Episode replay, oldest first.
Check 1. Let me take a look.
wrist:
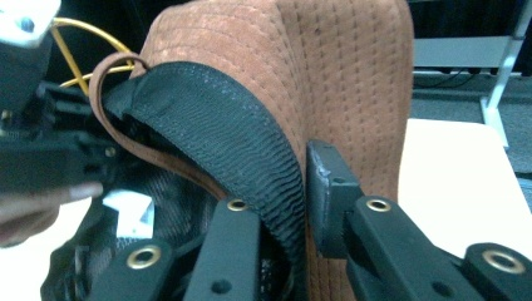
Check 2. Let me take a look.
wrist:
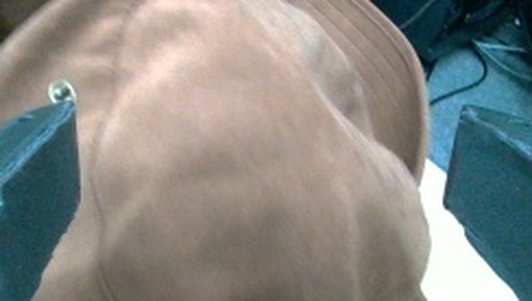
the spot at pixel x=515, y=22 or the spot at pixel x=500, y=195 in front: spot at pixel x=500, y=195
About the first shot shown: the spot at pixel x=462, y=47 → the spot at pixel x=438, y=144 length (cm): 134
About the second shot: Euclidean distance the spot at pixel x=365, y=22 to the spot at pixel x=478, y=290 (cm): 24
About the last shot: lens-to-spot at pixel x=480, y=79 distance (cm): 172
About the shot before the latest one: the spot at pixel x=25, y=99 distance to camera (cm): 15
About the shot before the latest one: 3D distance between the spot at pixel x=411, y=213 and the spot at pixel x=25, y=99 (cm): 37
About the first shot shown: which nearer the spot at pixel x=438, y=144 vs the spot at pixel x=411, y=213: spot at pixel x=411, y=213
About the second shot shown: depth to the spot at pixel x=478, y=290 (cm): 41
